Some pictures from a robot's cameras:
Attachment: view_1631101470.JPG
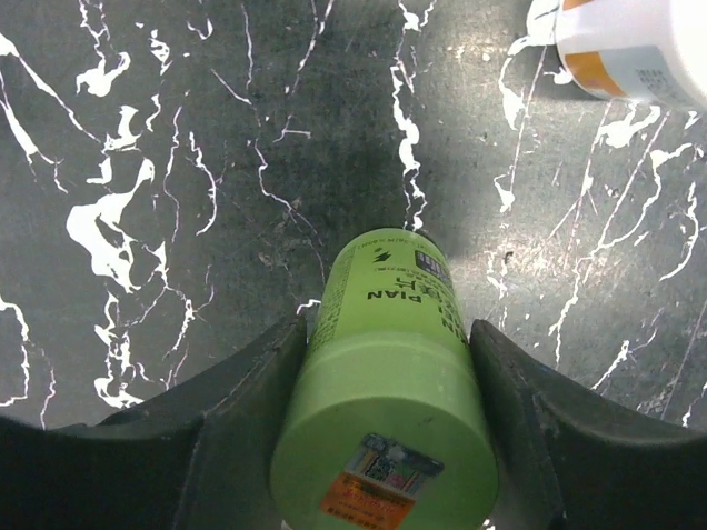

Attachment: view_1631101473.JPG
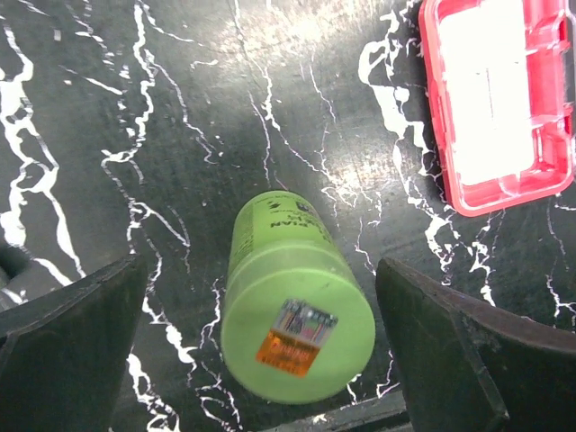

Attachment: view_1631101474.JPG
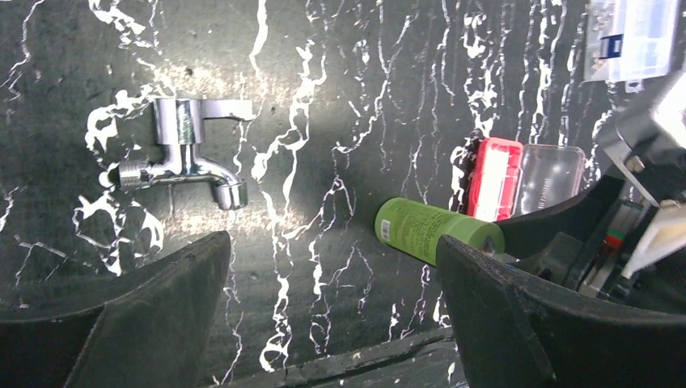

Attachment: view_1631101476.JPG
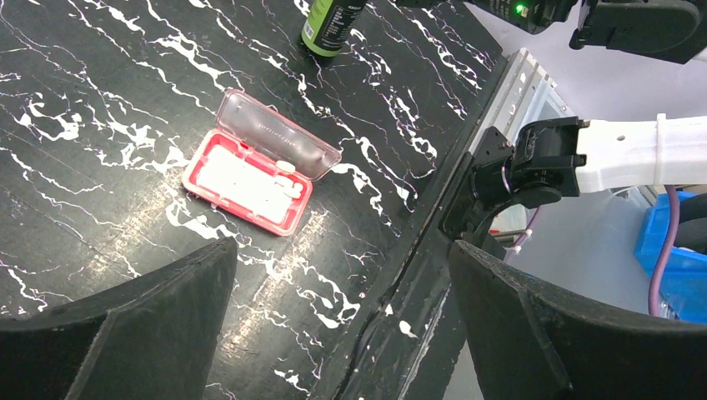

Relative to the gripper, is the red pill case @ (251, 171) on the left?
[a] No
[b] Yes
b
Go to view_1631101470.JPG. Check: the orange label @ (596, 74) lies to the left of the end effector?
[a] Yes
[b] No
b
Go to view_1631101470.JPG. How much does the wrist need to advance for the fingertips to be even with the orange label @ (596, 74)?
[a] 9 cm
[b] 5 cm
b
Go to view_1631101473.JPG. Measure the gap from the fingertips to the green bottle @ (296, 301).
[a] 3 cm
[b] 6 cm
a
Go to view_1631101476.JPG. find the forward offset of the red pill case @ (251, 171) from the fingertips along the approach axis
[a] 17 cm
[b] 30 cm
a
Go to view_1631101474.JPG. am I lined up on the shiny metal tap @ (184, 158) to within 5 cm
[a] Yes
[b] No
b
